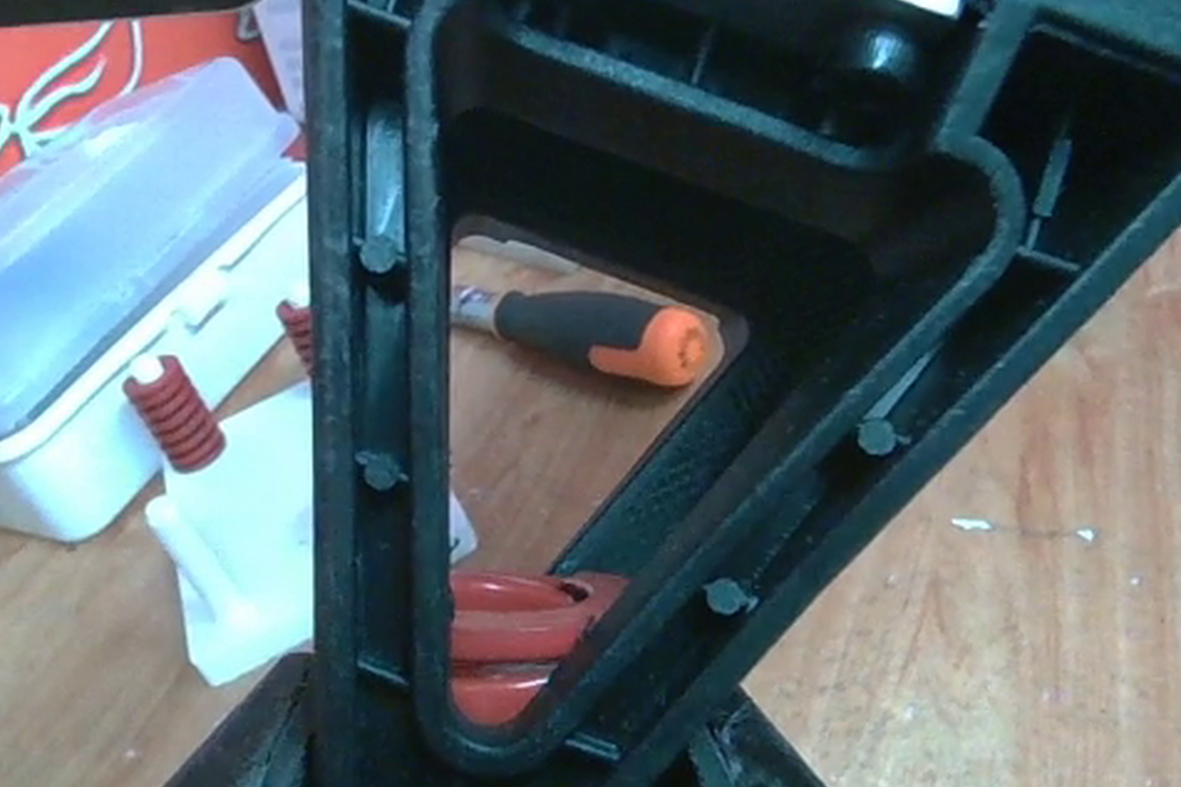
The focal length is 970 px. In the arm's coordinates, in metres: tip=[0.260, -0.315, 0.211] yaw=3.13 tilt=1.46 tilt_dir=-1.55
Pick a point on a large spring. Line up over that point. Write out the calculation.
Large spring: at (527, 631)
Going straight down, the gripper lands at: (500, 697)
Gap right in the picture ≈ 0.007 m
Gap up in the picture ≈ -0.007 m (as if seen from straight overhead; perspective puts the point's pixel above the landing spot)
Picture right, in the arm's axes = (cos(yaw), sin(yaw)) = (cos(3.13), sin(3.13)) = (-1.000, 0.012)
Picture up, in the arm's axes = (-sin(yaw), cos(yaw)) = (-0.012, -1.000)
Move = gap right * picture right + gap up * picture up = 0.007 * (-1.000, 0.012) + (-0.007) * (-0.012, -1.000) = (-0.007, 0.007) m
Target = tip + move = (0.260, -0.315) + (-0.007, 0.007) = (0.253, -0.308) m
Length of the move = sqrt((-0.007)^2 + 0.007^2) = 0.010 m
Already lined up (within 0.02 m)? 0.010 < 0.02, so yes
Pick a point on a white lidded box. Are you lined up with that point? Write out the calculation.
White lidded box: at (55, 321)
Going straight down, the gripper lands at: (500, 697)
Gap right in the picture ≈ -0.247 m
Gap up in the picture ≈ 0.330 m
Picture right, in the arm's axes = (cos(yaw), sin(yaw)) = (cos(3.13), sin(3.13)) = (-1.000, 0.012)
Picture up, in the arm's axes = (-sin(yaw), cos(yaw)) = (-0.012, -1.000)
Move = gap right * picture right + gap up * picture up = -0.247 * (-1.000, 0.012) + 0.330 * (-0.012, -1.000) = (0.243, -0.333) m
Target = tip + move = (0.260, -0.315) + (0.243, -0.333) = (0.503, -0.648) m
Length of the move = sqrt(0.243^2 + (-0.333)^2) = 0.412 m
Lined up (within 0.02 m)? 0.412 >= 0.02, so no
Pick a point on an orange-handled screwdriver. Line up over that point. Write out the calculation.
Orange-handled screwdriver: at (601, 333)
Going straight down, the gripper lands at: (500, 697)
Gap right in the picture ≈ -0.004 m
Gap up in the picture ≈ 0.309 m
Picture right, in the arm's axes = (cos(yaw), sin(yaw)) = (cos(3.13), sin(3.13)) = (-1.000, 0.012)
Picture up, in the arm's axes = (-sin(yaw), cos(yaw)) = (-0.012, -1.000)
Move = gap right * picture right + gap up * picture up = -0.004 * (-1.000, 0.012) + 0.309 * (-0.012, -1.000) = (0.000, -0.309) m
Target = tip + move = (0.260, -0.315) + (0.000, -0.309) = (0.260, -0.624) m
Length of the move = sqrt(0.000^2 + (-0.309)^2) = 0.309 m
Already lined up (within 0.02 m)? 0.309 >= 0.02, so no
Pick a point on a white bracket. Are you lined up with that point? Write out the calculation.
White bracket: at (241, 544)
Going straight down, the gripper lands at: (500, 697)
Gap right in the picture ≈ -0.175 m
Gap up in the picture ≈ 0.248 m
Picture right, in the arm's axes = (cos(yaw), sin(yaw)) = (cos(3.13), sin(3.13)) = (-1.000, 0.012)
Picture up, in the arm's axes = (-sin(yaw), cos(yaw)) = (-0.012, -1.000)
Move = gap right * picture right + gap up * picture up = -0.175 * (-1.000, 0.012) + 0.248 * (-0.012, -1.000) = (0.172, -0.250) m
Target = tip + move = (0.260, -0.315) + (0.172, -0.250) = (0.432, -0.565) m
Length of the move = sqrt(0.172^2 + (-0.250)^2) = 0.303 m
Lined up (within 0.02 m)? 0.303 >= 0.02, so no
